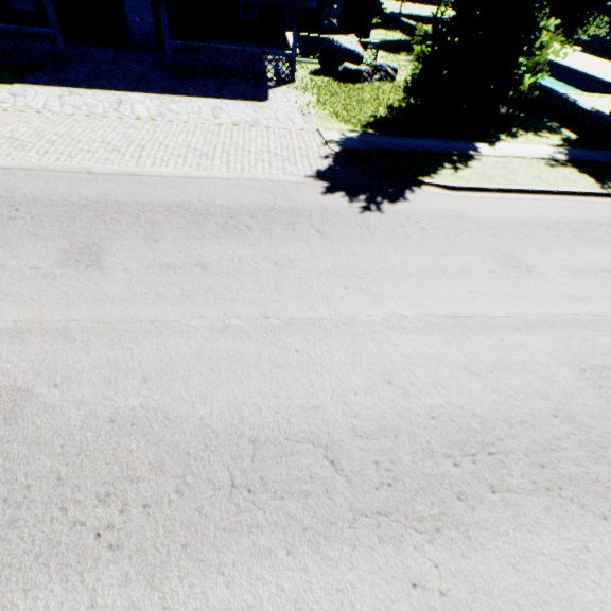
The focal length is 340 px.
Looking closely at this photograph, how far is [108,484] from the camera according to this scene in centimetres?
350

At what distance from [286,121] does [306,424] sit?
1033 centimetres

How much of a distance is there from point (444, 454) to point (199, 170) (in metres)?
7.73

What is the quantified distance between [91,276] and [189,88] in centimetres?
1057

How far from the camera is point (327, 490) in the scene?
12.0 ft

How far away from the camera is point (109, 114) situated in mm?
10086

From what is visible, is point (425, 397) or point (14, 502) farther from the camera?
point (425, 397)

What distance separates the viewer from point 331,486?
3.68m

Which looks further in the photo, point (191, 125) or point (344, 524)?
point (191, 125)

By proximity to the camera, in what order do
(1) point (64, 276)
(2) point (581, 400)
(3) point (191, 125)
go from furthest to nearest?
1. (3) point (191, 125)
2. (1) point (64, 276)
3. (2) point (581, 400)

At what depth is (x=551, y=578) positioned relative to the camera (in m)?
3.33

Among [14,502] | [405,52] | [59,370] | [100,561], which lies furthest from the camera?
[405,52]

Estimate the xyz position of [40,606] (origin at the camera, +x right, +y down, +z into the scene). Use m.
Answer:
(-2.16, 2.45, 2.87)

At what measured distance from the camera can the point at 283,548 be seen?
328 cm

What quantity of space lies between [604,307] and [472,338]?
116 inches

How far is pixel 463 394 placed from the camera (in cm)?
460

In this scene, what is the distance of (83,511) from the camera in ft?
10.9

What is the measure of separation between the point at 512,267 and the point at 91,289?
7545mm

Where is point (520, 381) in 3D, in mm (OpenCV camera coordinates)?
(3035, 1061, 4837)

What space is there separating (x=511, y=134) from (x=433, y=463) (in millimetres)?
13374

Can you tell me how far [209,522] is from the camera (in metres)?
3.36

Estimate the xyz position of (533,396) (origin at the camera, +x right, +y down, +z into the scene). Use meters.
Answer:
(3.11, 1.23, 4.69)

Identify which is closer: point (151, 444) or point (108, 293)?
point (151, 444)
